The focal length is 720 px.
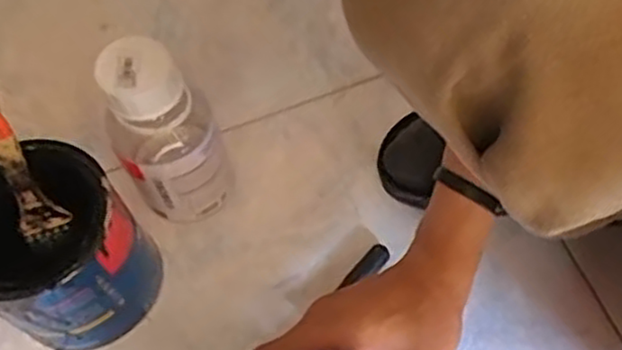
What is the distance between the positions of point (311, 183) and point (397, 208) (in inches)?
3.09

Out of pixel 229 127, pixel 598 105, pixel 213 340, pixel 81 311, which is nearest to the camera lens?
pixel 598 105

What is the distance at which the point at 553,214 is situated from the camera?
207mm

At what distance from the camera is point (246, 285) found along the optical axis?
1.931 feet

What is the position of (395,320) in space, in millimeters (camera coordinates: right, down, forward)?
(52, 89, 442)

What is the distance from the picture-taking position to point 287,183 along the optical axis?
63.0cm

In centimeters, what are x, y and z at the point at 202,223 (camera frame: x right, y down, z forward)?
(-8.7, 4.0, 61.8)

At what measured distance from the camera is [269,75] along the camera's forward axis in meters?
0.69

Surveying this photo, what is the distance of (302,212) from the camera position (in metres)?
0.62

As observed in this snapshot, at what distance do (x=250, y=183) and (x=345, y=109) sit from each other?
0.11 m

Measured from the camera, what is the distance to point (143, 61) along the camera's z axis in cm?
48.3

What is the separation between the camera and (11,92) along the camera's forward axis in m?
0.68

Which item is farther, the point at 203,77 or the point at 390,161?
the point at 203,77

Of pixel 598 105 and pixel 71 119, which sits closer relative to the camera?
pixel 598 105

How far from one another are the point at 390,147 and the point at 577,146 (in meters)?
0.42

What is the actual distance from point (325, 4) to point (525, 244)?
30.4cm

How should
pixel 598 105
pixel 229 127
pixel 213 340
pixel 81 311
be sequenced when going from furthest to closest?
1. pixel 229 127
2. pixel 213 340
3. pixel 81 311
4. pixel 598 105

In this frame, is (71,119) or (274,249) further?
(71,119)

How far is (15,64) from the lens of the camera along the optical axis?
2.270 feet

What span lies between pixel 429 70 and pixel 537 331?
42.1 cm

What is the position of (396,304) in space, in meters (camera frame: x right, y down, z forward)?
(0.053, 0.080, 0.445)

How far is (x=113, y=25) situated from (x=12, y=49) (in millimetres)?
88

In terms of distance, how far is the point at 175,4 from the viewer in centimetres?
72.6
